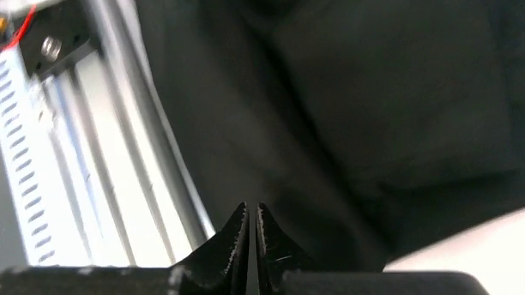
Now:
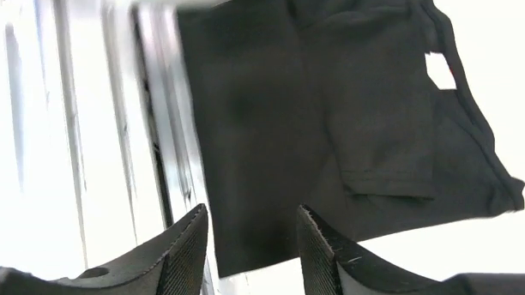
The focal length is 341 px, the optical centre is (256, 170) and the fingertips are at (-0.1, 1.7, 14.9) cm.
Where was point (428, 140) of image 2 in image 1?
[495, 81]
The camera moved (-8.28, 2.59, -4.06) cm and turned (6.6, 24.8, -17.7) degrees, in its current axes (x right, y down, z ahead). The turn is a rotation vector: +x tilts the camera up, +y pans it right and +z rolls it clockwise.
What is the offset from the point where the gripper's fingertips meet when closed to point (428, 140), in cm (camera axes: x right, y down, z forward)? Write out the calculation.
In image 1: (495, 81)
Lens distortion: small
Without the rotation = (495, 81) rotated by (-6.6, -24.8, 17.7) degrees = (324, 176)
Parallax in x = 324 − 428 = -104 px
Pixels from centre = 324 − 256 = 68 px
Depth = (focal length × move right − pixels from centre × move ahead) / parallax = (341 × (-8.28) − 68 × (-4.06)) / (-104) = (-2823.48 − (-276.08)) / (-104) = -2547.4 / (-104) = 24.5 cm
Right of the camera = (x − centre x) × depth / focal length = (428 − 256) × 24.5 / 341 = 12.4 cm
Down from the camera = (y − centre y) × depth / focal length = (140 − 170) × 24.5 / 341 = -2.2 cm
Offset = (right, down, depth) − fingertips = (12.4, -2.2, 24.5) − (-0.1, 1.7, 14.9) = (12.5, -3.9, 9.6) cm
Is that point where the fingertips would close? no
